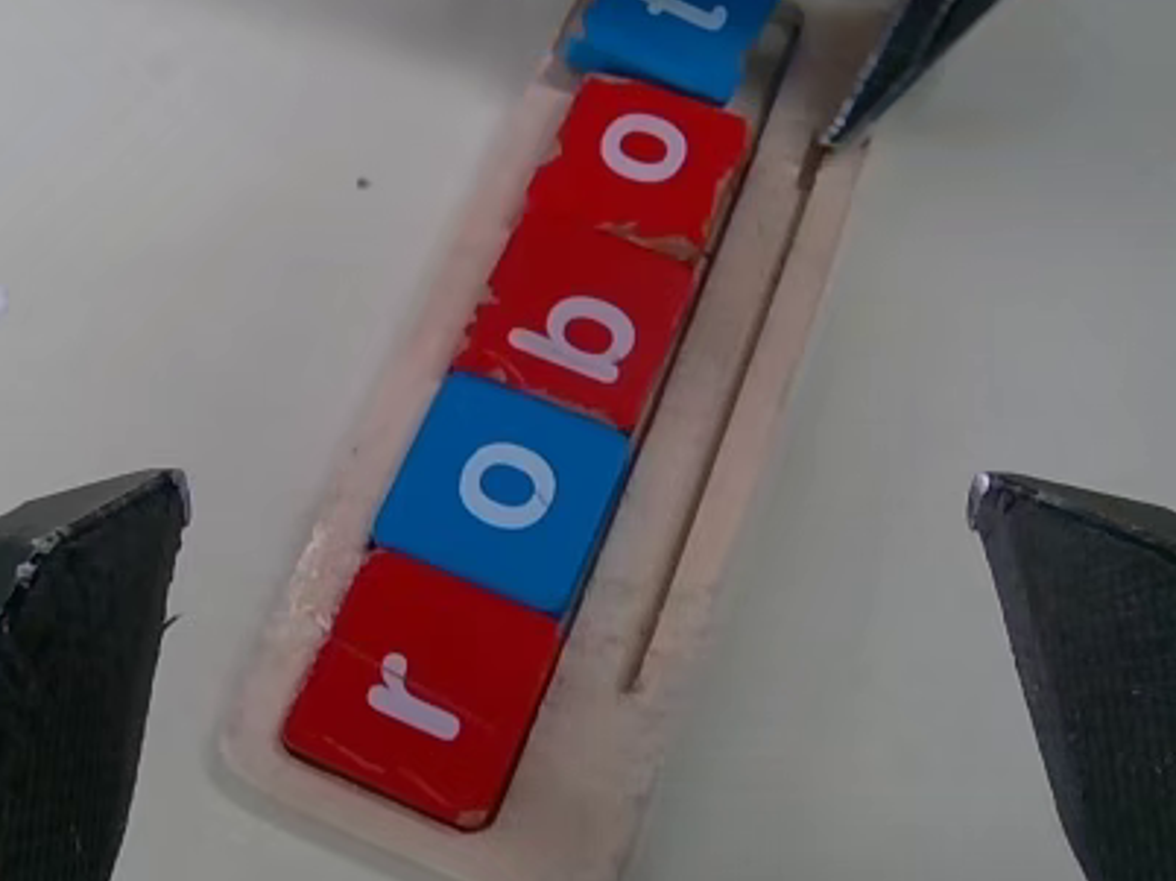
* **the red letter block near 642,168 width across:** 30 mm
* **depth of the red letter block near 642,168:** 198 mm
